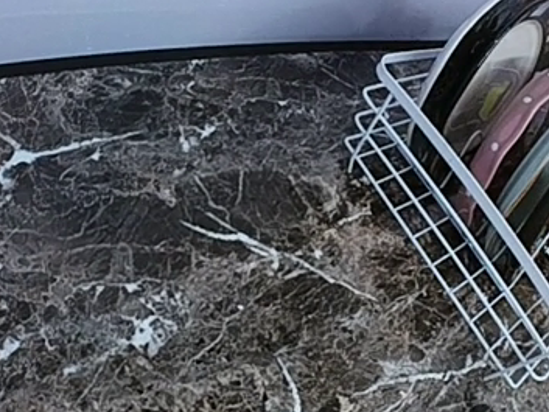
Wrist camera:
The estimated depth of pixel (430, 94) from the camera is 0.42 m.
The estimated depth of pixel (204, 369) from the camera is 0.34 m.
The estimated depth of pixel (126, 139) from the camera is 0.42 m.
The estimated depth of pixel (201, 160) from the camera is 0.44 m.
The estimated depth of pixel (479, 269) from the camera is 0.50 m.
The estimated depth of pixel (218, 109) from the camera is 0.48 m.
